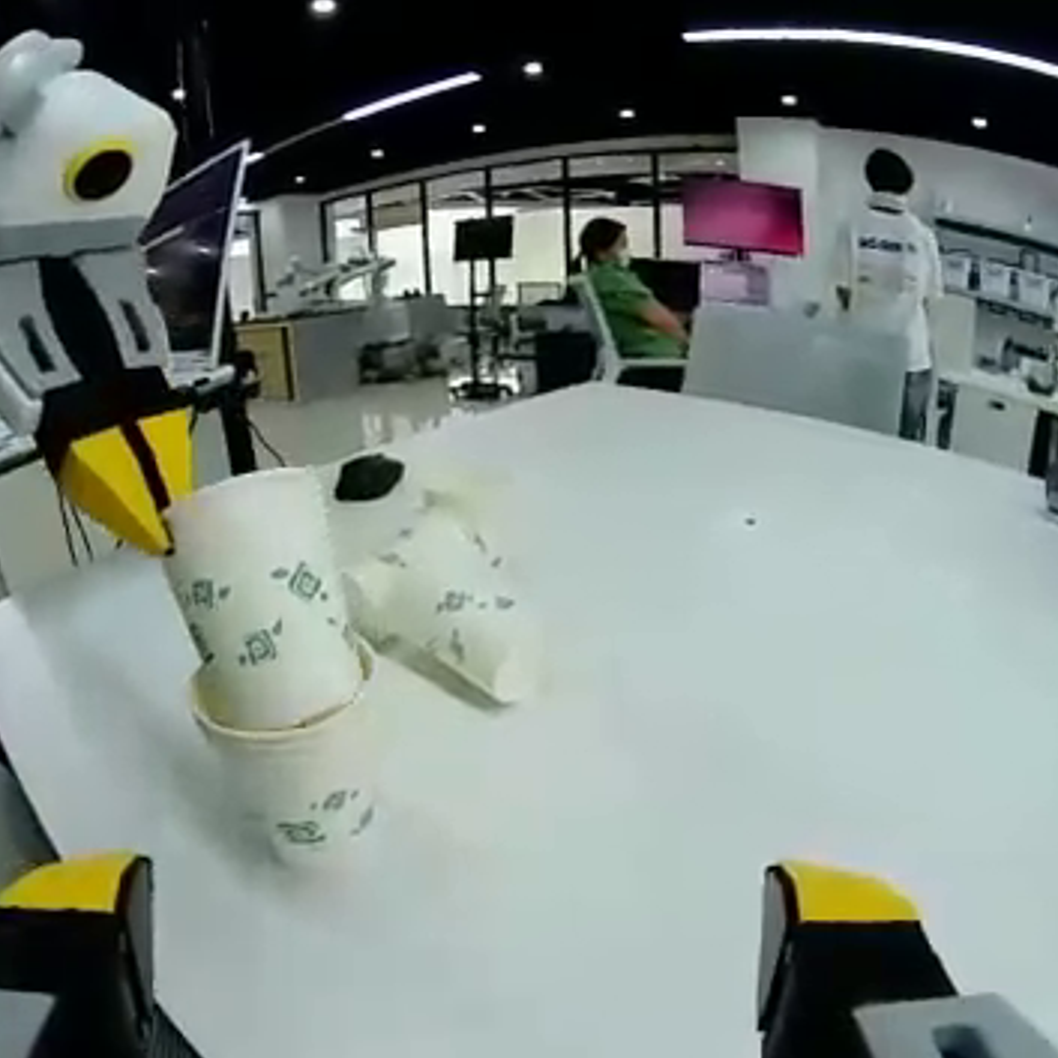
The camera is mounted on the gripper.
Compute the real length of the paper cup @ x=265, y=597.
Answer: 8.8 centimeters.
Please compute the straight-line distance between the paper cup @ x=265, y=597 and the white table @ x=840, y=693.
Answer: Approximately 33.3 centimeters.
